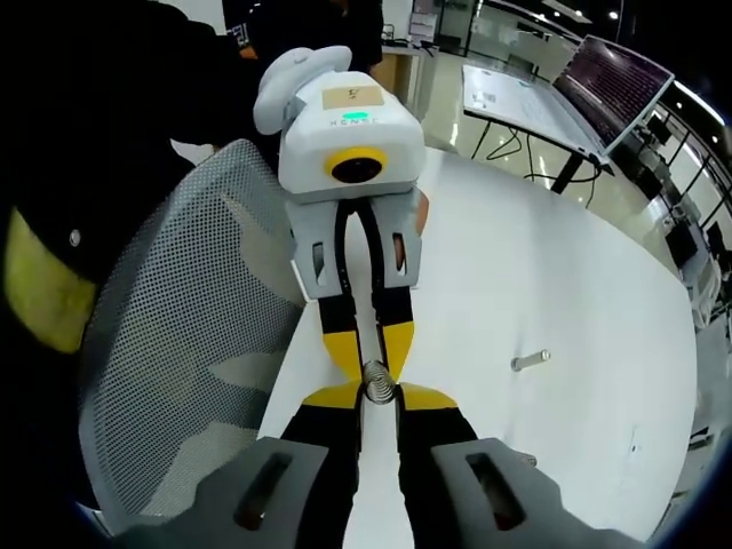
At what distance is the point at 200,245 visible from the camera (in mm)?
168

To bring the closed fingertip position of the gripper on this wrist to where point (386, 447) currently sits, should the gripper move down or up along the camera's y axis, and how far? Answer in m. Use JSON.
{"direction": "down", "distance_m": 0.101}

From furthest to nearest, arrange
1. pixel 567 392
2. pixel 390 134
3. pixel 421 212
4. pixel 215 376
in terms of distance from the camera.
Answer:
pixel 567 392 > pixel 215 376 > pixel 421 212 > pixel 390 134

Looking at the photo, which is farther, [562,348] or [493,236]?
[493,236]

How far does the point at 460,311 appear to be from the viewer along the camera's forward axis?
262 millimetres

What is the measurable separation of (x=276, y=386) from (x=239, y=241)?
150 millimetres

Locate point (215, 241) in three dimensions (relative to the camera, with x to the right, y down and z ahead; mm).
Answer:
(-140, -34, 179)

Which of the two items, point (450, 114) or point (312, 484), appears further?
point (450, 114)

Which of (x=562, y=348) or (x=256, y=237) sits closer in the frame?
(x=256, y=237)

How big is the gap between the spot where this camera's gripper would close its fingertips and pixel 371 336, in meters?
0.12

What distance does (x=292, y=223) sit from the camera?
0.458 feet

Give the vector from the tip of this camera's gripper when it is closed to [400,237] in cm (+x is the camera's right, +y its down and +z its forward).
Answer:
(1.2, -8.9, 2.5)

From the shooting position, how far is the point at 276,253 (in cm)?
24.0

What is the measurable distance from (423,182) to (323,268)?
0.930 ft

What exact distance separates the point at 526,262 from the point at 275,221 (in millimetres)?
326

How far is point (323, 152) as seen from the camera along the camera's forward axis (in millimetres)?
82

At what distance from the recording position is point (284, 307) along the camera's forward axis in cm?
26.3

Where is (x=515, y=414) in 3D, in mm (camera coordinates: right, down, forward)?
(155, 149, 205)

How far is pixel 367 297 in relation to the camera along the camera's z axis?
10.57 inches

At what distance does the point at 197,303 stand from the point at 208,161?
0.404ft

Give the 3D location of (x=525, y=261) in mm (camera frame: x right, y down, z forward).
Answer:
(214, -26, 296)

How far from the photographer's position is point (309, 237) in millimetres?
142

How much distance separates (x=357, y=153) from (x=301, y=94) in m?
0.04

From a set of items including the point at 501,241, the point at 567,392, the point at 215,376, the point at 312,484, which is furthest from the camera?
the point at 501,241

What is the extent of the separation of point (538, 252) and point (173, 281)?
1.458 feet

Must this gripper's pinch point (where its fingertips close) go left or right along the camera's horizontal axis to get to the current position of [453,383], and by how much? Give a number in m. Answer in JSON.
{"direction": "right", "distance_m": 0.077}

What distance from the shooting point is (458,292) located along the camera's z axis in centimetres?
27.3
